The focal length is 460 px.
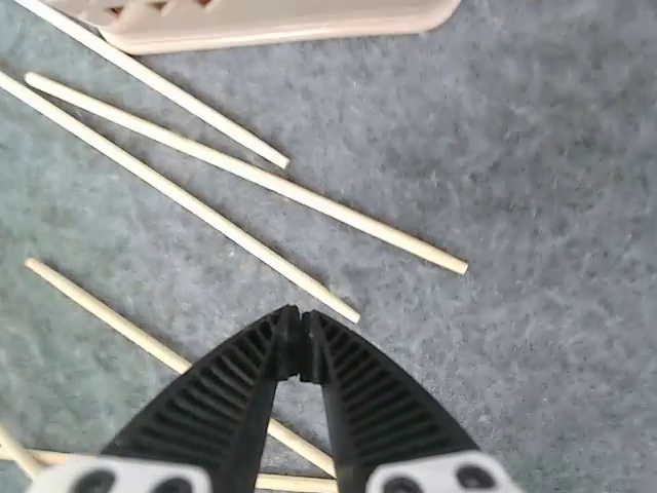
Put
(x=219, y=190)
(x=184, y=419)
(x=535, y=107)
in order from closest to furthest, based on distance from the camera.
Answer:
(x=184, y=419), (x=535, y=107), (x=219, y=190)

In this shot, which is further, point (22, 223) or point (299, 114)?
point (22, 223)

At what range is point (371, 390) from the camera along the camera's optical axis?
0.098m

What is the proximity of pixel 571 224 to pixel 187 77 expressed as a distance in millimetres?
157

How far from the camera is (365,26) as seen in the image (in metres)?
0.169

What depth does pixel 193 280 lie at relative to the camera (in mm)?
193

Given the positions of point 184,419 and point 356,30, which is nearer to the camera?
point 184,419

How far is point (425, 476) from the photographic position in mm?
74

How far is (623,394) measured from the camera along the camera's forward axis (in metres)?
0.172

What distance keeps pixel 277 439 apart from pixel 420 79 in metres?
0.155

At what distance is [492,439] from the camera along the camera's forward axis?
0.595 ft

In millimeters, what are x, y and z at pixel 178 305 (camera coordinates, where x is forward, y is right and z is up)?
(195, -67, -25)

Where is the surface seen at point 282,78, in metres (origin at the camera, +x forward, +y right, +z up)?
(0.179, -0.021, 0.065)

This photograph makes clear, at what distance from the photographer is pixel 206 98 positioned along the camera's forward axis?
0.184 metres

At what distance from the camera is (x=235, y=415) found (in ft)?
0.295

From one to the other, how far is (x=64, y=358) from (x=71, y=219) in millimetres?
63

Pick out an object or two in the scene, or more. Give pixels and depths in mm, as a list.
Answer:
- basket [277,26]: 172 mm

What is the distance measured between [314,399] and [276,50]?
139 mm
